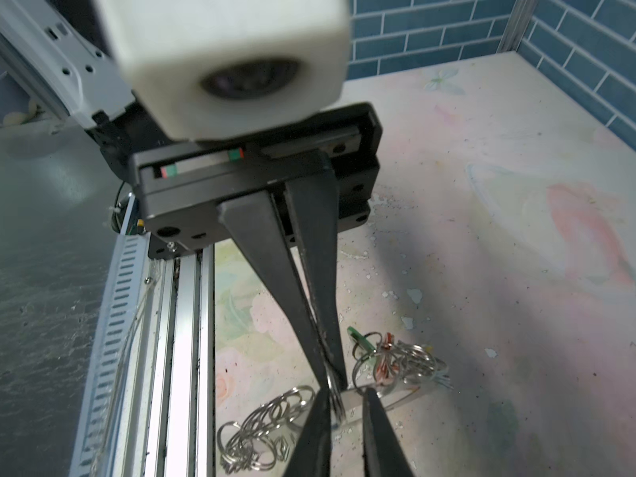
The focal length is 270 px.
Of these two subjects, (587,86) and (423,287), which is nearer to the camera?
(423,287)

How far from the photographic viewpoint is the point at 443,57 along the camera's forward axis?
66.0 cm

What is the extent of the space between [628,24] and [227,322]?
78.0 centimetres

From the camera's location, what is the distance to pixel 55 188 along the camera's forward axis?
49.5 centimetres

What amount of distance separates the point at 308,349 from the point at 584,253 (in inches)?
17.14

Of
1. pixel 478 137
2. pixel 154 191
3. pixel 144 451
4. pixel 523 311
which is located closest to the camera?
pixel 154 191

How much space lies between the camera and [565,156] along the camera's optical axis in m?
0.424

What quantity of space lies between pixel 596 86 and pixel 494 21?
0.888 feet

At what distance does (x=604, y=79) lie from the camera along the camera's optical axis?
1.550 feet

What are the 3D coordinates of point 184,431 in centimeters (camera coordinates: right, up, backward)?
(-13.4, -18.5, -28.0)

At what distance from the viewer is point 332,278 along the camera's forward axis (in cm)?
8.9

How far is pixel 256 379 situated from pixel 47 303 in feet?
0.978

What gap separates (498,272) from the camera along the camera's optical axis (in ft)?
1.078

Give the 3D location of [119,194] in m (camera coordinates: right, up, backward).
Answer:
(-0.317, 0.064, -0.470)

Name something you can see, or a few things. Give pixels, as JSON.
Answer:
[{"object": "red tag", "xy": [386, 363]}, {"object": "green tag", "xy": [359, 337]}]

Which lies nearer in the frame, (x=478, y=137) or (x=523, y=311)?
(x=523, y=311)

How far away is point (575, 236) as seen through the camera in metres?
0.344

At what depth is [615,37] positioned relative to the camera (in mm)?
443
